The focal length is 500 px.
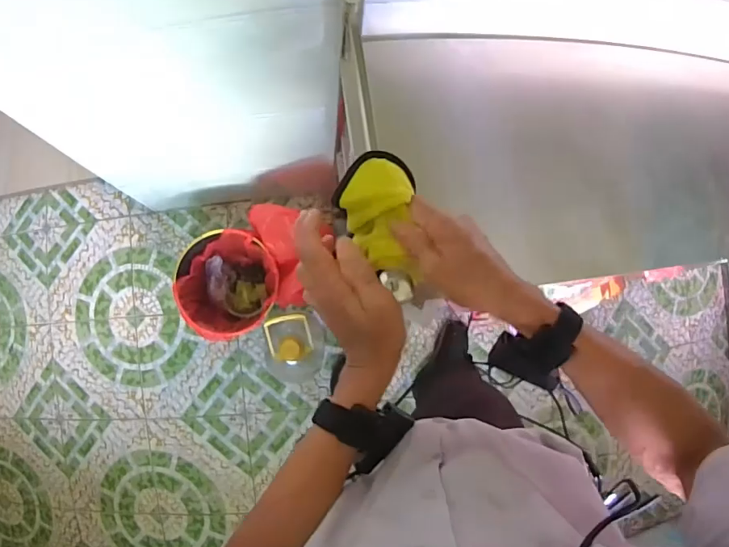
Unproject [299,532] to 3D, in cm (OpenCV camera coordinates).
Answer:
(-4.7, 20.5, 35.1)

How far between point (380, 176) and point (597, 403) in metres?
0.28

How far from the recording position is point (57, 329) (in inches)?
51.51

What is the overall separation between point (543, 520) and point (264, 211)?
935mm

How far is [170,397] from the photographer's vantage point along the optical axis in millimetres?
1329

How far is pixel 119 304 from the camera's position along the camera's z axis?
1341 mm

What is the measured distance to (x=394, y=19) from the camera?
56.4 centimetres

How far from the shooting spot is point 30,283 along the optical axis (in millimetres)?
1313

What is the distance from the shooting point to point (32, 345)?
4.236 ft

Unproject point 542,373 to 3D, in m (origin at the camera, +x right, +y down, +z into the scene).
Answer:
(0.165, 0.091, 0.429)

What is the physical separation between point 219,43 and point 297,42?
10.1 centimetres

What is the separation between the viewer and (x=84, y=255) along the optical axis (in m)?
1.33

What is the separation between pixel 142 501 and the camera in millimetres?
1274

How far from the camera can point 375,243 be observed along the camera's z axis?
469 millimetres

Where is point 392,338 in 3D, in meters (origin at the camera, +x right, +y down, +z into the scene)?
(0.025, 0.055, 0.423)
